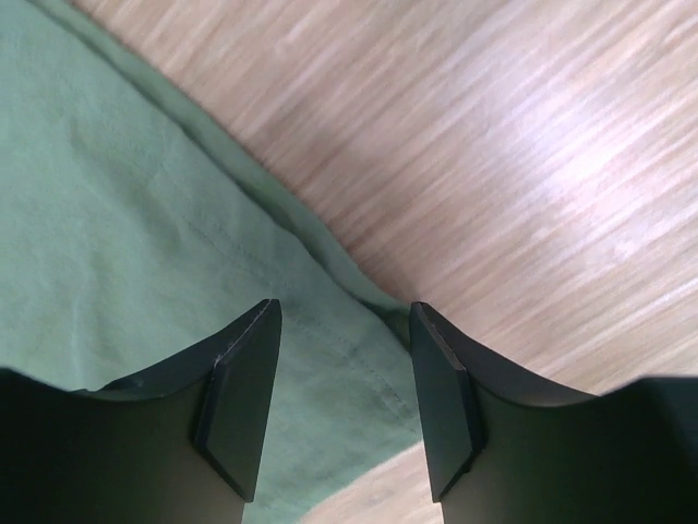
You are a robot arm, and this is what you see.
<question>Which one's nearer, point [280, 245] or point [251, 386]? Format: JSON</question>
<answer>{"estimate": "point [251, 386]"}</answer>
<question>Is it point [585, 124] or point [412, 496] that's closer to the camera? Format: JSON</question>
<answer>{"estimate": "point [585, 124]"}</answer>
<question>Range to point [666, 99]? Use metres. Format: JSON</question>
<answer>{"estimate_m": 0.122}</answer>
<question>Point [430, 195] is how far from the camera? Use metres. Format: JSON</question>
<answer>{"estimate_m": 0.140}</answer>
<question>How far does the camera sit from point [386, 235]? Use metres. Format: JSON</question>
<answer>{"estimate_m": 0.146}</answer>
